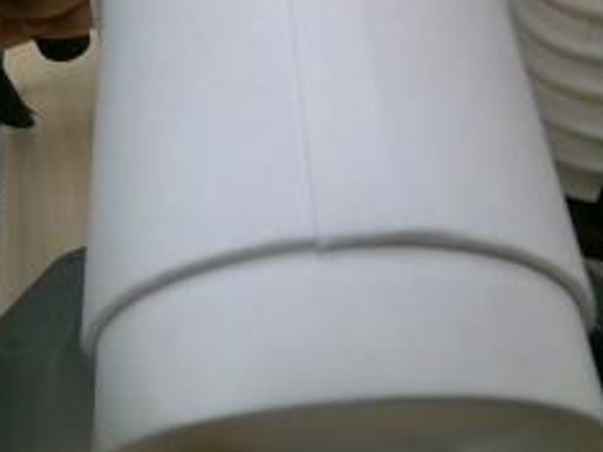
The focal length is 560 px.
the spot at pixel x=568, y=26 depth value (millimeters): 155
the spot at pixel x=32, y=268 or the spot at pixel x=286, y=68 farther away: spot at pixel x=32, y=268
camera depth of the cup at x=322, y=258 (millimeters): 54
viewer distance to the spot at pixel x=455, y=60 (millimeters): 67
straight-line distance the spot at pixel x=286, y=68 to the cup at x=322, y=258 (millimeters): 22
